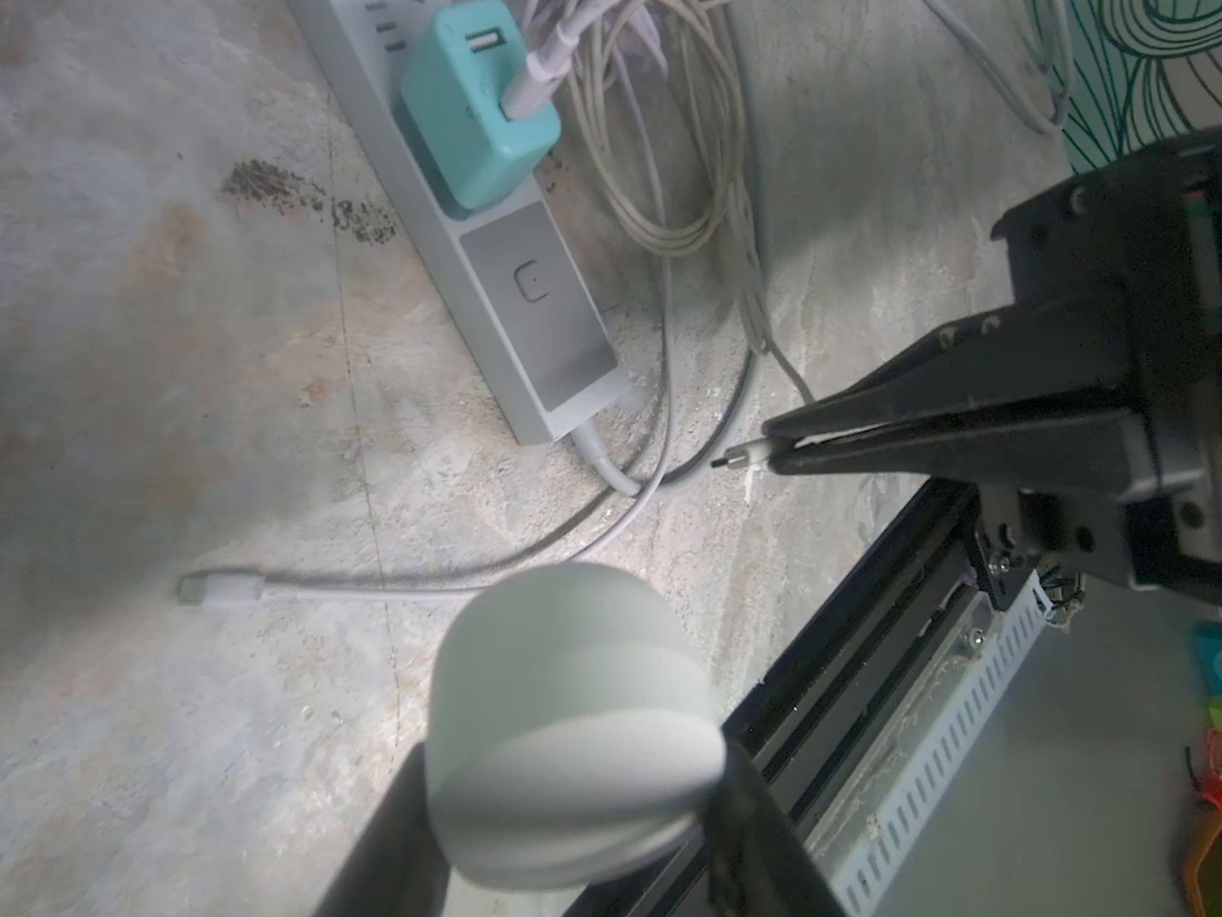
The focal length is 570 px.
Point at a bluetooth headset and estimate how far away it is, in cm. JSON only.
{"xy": [572, 714], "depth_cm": 6.6}
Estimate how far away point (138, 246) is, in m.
0.179
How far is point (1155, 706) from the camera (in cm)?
50.4
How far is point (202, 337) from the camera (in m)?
0.185
